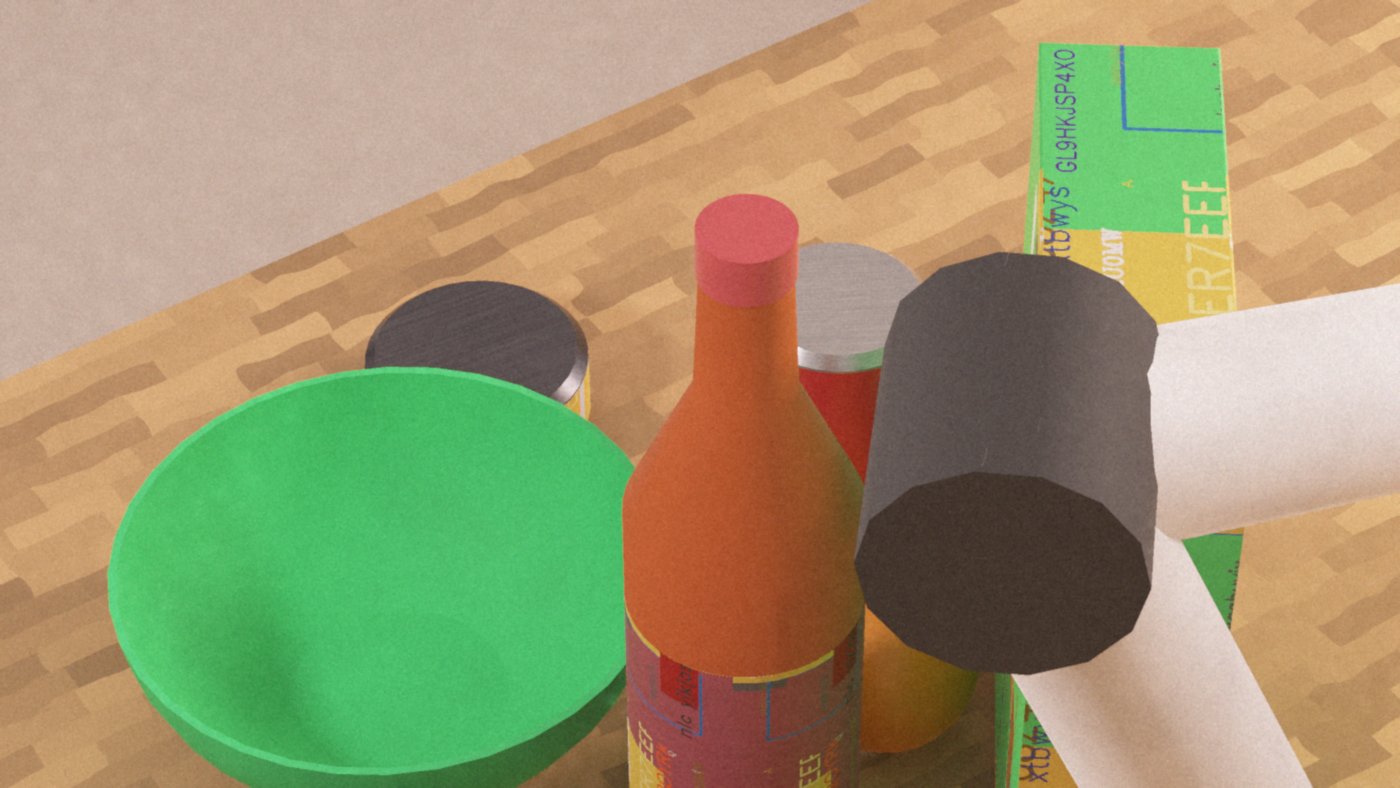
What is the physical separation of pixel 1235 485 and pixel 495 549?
603mm

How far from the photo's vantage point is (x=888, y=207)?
1545 mm

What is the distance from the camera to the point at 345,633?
1.375 m

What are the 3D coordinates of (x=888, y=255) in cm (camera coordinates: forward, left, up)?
(134.3, -6.7, 4.9)

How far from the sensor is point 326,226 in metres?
2.621

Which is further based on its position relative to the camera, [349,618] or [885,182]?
[885,182]

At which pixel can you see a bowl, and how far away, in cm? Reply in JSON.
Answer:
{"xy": [379, 583], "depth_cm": 138.8}

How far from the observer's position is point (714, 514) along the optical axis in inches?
44.54

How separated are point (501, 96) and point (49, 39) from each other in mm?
339

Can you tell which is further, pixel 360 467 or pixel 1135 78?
pixel 360 467

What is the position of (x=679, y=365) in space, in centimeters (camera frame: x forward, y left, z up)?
(148.0, 0.8, 1.1)

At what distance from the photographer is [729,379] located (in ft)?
3.636

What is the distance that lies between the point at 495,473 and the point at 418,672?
79mm

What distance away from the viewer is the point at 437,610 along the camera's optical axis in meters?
1.382

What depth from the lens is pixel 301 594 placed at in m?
1.380

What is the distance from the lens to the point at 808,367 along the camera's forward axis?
1.308m

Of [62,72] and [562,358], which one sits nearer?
[562,358]

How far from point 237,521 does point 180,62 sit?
142.3 centimetres
